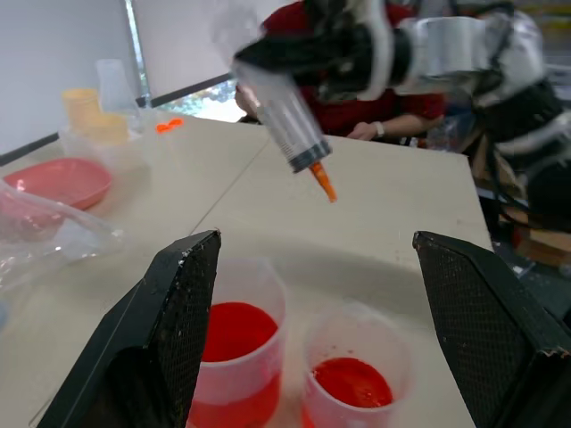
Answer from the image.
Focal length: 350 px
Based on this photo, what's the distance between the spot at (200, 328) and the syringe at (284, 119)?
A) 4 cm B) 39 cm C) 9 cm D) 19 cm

D

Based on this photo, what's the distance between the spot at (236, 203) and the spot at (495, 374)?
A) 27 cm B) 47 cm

B

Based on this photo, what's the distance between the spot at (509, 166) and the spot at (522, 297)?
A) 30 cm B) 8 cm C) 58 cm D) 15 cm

A

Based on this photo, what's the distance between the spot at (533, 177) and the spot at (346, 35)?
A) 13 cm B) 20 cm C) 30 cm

B

